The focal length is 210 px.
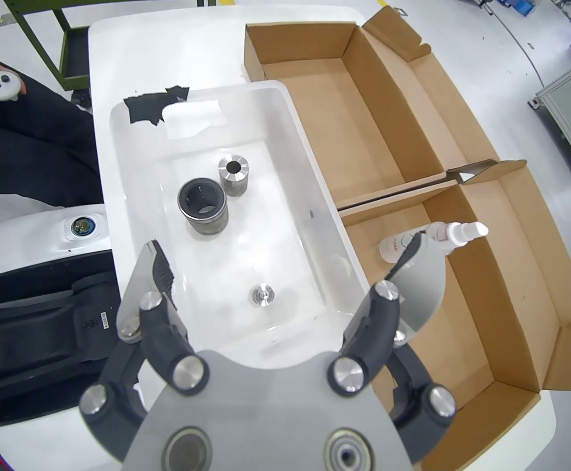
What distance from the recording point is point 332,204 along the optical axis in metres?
0.22

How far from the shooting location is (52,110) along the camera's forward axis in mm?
456

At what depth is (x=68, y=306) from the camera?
500mm

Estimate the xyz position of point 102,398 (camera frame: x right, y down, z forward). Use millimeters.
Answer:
(-54, 54, 61)

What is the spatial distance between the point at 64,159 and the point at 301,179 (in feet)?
1.93

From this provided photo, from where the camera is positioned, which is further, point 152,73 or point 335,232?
point 152,73

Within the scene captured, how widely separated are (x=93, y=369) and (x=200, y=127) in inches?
25.56

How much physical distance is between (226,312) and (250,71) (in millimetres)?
382

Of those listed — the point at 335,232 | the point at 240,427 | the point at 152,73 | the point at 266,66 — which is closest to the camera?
the point at 240,427

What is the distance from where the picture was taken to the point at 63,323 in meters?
0.48

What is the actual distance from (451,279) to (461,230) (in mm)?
176

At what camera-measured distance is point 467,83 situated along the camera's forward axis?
1526 mm

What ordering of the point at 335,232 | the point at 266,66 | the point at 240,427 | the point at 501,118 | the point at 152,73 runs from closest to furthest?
the point at 240,427 < the point at 335,232 < the point at 152,73 < the point at 266,66 < the point at 501,118

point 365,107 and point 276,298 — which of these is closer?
point 276,298

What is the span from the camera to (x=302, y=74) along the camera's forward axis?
0.39 metres

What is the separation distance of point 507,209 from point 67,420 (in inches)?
37.20

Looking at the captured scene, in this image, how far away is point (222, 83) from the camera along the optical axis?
359 mm

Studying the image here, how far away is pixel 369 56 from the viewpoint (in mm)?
358

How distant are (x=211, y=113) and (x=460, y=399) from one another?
529 millimetres

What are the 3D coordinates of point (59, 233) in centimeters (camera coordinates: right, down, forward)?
(-48.9, 1.8, 45.7)

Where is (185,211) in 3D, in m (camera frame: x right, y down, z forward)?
(-0.096, -0.015, 0.223)

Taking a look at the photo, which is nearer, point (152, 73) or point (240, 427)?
point (240, 427)

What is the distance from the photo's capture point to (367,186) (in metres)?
0.34
